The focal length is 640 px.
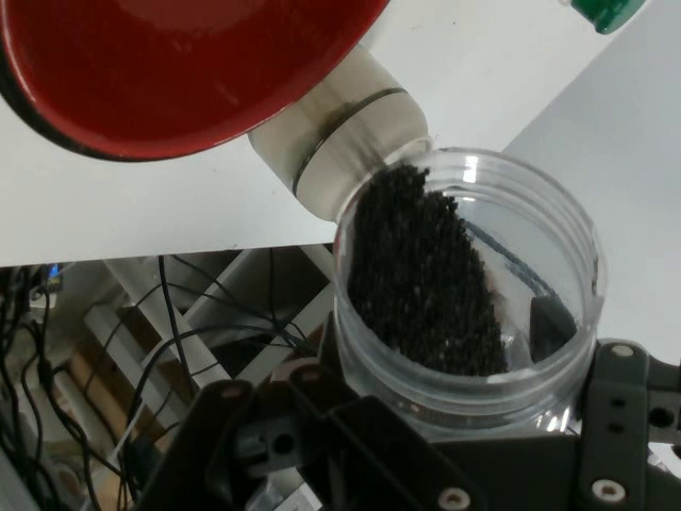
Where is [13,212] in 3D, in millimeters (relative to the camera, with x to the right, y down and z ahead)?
(-145, -19, 287)

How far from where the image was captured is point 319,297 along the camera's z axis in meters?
1.36

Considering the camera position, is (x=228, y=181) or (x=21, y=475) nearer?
(x=228, y=181)

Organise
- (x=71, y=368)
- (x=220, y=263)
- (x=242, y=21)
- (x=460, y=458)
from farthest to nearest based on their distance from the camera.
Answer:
(x=71, y=368), (x=220, y=263), (x=242, y=21), (x=460, y=458)

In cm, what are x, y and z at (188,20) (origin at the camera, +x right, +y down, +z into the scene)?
(-5.6, -8.6, 23.7)

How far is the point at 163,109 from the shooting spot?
0.725 ft

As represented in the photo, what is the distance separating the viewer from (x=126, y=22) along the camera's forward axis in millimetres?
219

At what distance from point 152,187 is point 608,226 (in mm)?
920

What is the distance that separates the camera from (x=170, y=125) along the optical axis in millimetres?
222

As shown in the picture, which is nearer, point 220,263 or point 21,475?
point 21,475

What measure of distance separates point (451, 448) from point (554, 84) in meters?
0.72

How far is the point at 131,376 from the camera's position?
5.182 ft

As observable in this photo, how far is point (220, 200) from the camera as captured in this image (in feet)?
1.34

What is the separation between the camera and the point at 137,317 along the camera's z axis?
5.451 ft

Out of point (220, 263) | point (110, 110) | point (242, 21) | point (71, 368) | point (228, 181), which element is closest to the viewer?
point (110, 110)

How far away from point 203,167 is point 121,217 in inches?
2.08

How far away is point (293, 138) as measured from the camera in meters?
0.32

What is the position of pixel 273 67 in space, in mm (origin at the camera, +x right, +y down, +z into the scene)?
(-26, -72, 248)

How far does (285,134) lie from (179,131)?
106 mm

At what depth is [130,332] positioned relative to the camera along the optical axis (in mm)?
1633

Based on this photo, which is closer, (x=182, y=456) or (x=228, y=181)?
(x=182, y=456)

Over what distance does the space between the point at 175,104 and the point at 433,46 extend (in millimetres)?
272

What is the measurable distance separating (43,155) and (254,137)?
0.11 metres
